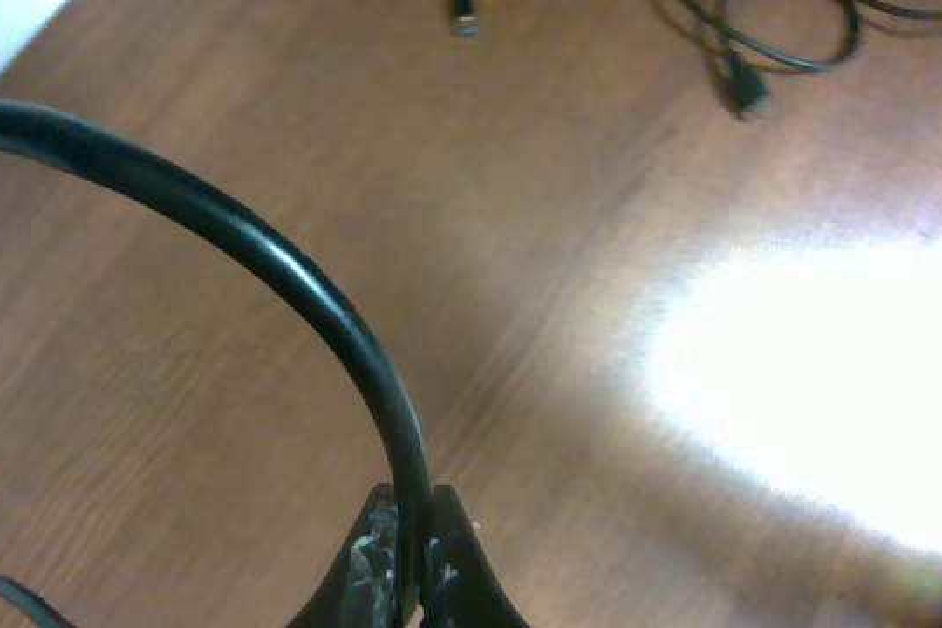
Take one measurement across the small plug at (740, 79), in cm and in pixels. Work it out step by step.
True size ≈ 5.3 cm
Endpoints: (727, 54), (758, 115)
Size in the image = √((758 − 727)² + (115 − 54)²) = 68 px
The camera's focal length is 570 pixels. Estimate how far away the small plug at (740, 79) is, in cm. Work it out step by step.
Depth = focal length × true size / size in the image = 570 × 5.3 / 68 = 44.4 cm
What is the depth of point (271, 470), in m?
0.351
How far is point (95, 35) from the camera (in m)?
0.404
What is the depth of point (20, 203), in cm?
37.7
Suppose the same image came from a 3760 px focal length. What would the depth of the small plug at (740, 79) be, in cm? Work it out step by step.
Depth = focal length × true size / size in the image = 3760 × 5.3 / 68 = 293.1 cm
